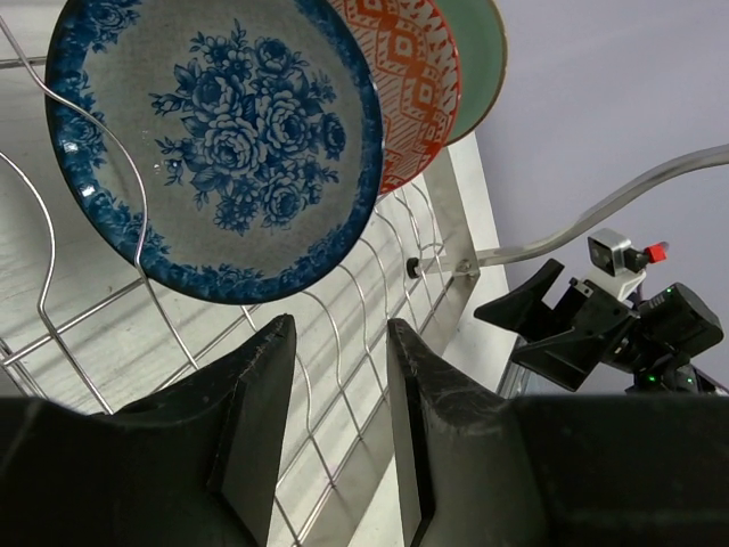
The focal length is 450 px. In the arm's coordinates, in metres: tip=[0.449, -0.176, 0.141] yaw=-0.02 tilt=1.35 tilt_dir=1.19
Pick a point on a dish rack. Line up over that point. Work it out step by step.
Dish rack: pixel (95, 336)
Spot straight below the gripper: (132, 347)
Offset right in the image ≈ -0.018 m
Offset up in the image ≈ 0.003 m
Image right, in the arm's axes = (cos(yaw), sin(yaw)) = (cos(-0.02), sin(-0.02)) = (1.000, -0.020)
Image up, in the arm's axes = (-sin(yaw), cos(yaw)) = (0.020, 1.000)
Move = offset right × image right + offset up × image up = -0.018 × (1.000, -0.020) + 0.003 × (0.020, 1.000) = (-0.018, 0.003) m
Target = tip + move = (0.449, -0.176) + (-0.018, 0.003) = (0.431, -0.173) m
Distance to move = √((-0.018)² + 0.003²) = 0.018 m
Already lined up (within 0.02 m)? 0.018 < 0.02, so yes
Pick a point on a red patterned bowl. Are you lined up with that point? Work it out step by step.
Red patterned bowl: pixel (403, 37)
Spot straight below the gripper: (132, 347)
Offset right in the image ≈ 0.066 m
Offset up in the image ≈ 0.174 m
Image right, in the arm's axes = (cos(yaw), sin(yaw)) = (cos(-0.02), sin(-0.02)) = (1.000, -0.020)
Image up, in the arm's axes = (-sin(yaw), cos(yaw)) = (0.020, 1.000)
Move = offset right × image right + offset up × image up = 0.066 × (1.000, -0.020) + 0.174 × (0.020, 1.000) = (0.069, 0.173) m
Target = tip + move = (0.449, -0.176) + (0.069, 0.173) = (0.518, -0.003) m
Distance to move = √(0.069² + 0.173²) = 0.186 m
Lined up (within 0.02 m)? 0.186 ≥ 0.02, so no
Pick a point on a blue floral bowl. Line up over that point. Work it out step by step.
Blue floral bowl: pixel (242, 105)
Spot straight below the gripper: (132, 347)
Offset right in the image ≈ -0.012 m, ignoring height (the point only appears right of the landing spot because of the viewpoint)
Offset up in the image ≈ 0.096 m
Image right, in the arm's axes = (cos(yaw), sin(yaw)) = (cos(-0.02), sin(-0.02)) = (1.000, -0.020)
Image up, in the arm's axes = (-sin(yaw), cos(yaw)) = (0.020, 1.000)
Move = offset right × image right + offset up × image up = -0.012 × (1.000, -0.020) + 0.096 × (0.020, 1.000) = (-0.010, 0.096) m
Target = tip + move = (0.449, -0.176) + (-0.010, 0.096) = (0.439, -0.080) m
Distance to move = √((-0.010)² + 0.096²) = 0.097 m
Already lined up (within 0.02 m)? 0.097 ≥ 0.02, so no
